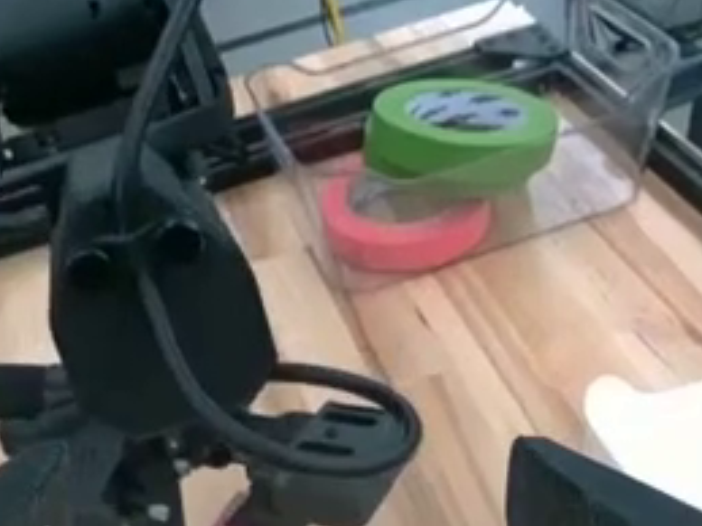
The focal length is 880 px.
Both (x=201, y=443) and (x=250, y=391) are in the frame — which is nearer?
(x=250, y=391)

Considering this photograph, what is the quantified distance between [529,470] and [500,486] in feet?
1.28

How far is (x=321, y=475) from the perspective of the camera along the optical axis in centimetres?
29.1

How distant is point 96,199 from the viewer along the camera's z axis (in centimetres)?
22.9

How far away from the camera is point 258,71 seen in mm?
863

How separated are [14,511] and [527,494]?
5.7 centimetres

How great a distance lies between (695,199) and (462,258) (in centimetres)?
16.1

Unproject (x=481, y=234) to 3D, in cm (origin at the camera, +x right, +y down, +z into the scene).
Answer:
(8.5, -1.8, 62.2)

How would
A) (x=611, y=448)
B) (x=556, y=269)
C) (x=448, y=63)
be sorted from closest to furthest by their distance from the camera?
(x=611, y=448), (x=556, y=269), (x=448, y=63)

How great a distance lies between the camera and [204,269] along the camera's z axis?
9.26 inches

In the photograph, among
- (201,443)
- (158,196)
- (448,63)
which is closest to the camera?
(158,196)

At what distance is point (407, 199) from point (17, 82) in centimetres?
36.5

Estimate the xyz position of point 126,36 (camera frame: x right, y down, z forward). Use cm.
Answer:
(-7.2, -7.2, 27.6)

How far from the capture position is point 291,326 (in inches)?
23.18

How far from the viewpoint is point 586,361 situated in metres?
0.54

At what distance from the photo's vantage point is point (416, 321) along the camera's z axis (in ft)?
1.91

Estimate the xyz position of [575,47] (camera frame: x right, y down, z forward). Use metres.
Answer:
(0.176, -0.172, 0.760)

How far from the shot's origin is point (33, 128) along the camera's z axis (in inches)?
10.82

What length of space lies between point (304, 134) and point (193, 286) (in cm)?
52.8

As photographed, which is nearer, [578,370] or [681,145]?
[578,370]

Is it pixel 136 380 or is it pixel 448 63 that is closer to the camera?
pixel 136 380

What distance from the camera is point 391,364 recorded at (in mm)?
553

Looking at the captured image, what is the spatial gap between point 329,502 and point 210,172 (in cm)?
46.1
